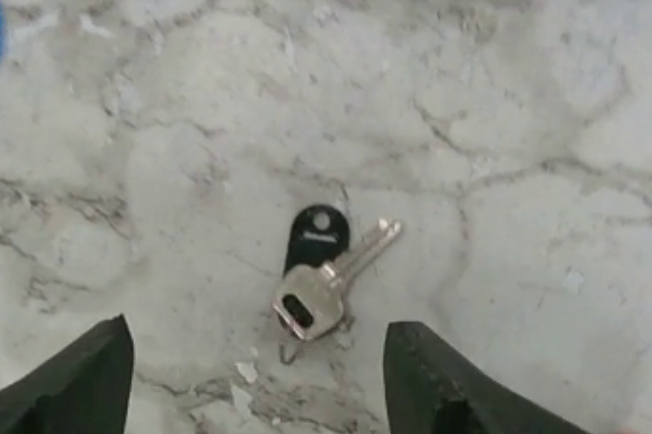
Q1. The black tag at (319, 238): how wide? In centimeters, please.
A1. 2.2

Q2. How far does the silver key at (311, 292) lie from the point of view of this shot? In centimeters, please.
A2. 26.8

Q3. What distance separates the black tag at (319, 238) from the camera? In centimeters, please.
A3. 26.8

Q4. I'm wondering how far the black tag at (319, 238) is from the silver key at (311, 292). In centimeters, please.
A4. 1.9

